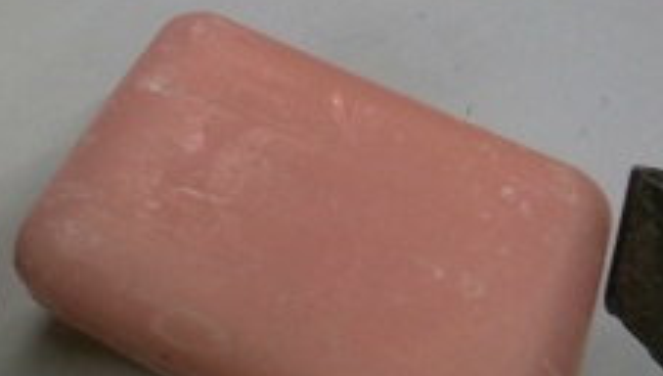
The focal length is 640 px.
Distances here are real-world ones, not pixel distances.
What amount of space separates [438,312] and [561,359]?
16mm

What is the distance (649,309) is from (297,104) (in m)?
0.05

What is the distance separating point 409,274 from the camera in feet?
0.29

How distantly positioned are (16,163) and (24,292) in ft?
0.08

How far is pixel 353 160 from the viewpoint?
0.306 feet

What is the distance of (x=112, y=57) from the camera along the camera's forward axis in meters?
0.13

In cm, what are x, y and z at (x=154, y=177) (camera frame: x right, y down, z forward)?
(-2.5, -0.1, 8.6)

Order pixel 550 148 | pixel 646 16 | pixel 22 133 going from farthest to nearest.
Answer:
pixel 646 16 → pixel 550 148 → pixel 22 133

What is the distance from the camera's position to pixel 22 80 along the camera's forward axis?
121 millimetres

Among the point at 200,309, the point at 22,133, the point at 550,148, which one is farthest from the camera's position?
the point at 550,148

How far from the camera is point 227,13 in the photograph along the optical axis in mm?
138

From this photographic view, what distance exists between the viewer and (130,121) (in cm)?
9.0

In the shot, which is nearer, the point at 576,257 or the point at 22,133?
the point at 576,257

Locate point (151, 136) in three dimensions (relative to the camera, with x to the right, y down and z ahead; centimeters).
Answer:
(-2.6, -0.7, 8.9)

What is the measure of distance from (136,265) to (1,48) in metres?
0.07

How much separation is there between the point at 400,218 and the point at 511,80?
0.07 metres

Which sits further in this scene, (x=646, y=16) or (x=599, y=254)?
(x=646, y=16)

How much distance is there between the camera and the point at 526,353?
86mm

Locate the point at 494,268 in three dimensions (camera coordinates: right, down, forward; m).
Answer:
(0.021, 0.011, 0.090)

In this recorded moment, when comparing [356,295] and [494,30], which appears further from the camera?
[494,30]

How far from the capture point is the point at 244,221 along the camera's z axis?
3.39 inches

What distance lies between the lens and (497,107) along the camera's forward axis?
0.14 m
